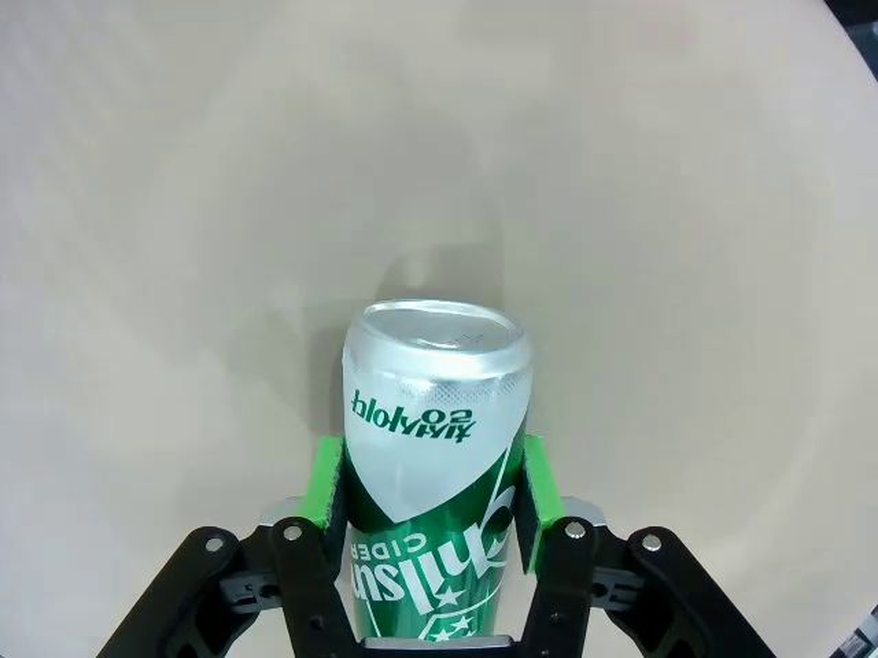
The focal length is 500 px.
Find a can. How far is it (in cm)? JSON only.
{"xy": [436, 370], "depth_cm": 10.7}
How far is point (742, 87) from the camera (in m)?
0.15
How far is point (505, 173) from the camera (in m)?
0.15
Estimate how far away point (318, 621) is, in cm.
7.3
